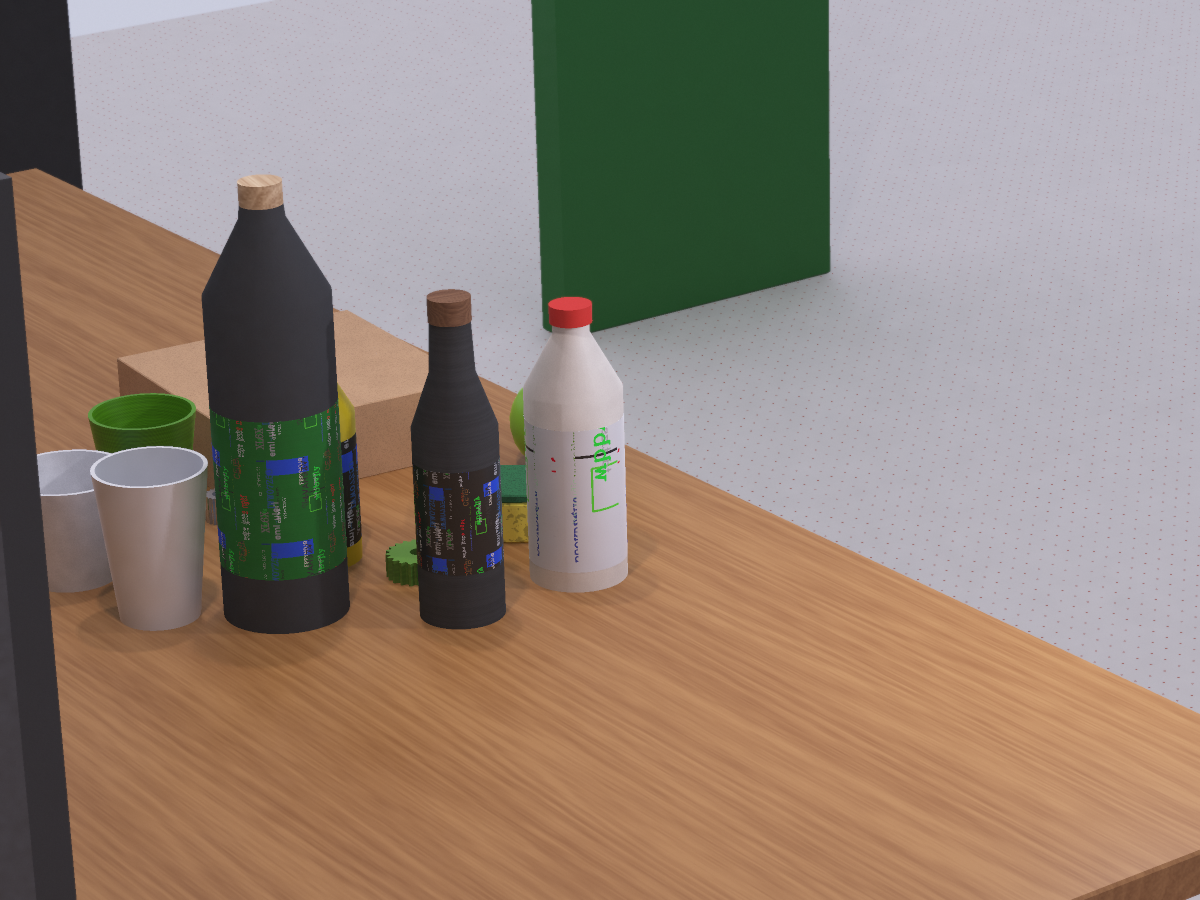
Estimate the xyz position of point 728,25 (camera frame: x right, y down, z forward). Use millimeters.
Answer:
(200, -662, 5562)

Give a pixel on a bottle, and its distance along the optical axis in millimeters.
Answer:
[575,459], 2470 millimeters

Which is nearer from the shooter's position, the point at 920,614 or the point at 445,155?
the point at 920,614

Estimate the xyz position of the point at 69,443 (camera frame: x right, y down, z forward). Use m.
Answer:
(-0.419, -0.005, 2.817)

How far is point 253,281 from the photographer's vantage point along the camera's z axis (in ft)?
7.783

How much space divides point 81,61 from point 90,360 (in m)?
4.384

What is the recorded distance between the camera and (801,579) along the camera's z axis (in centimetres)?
251.6

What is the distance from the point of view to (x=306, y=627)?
2.453 m

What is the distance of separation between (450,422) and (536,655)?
0.549 ft

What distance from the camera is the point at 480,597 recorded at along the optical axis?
2445mm

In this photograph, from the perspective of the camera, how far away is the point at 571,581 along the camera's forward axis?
2502 mm

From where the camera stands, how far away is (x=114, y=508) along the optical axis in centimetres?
242.6

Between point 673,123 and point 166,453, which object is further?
point 673,123

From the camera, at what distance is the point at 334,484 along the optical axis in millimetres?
2439

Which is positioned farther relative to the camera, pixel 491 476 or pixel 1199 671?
pixel 1199 671

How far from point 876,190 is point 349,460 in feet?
12.505

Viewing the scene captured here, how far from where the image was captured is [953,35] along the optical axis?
23.889 feet
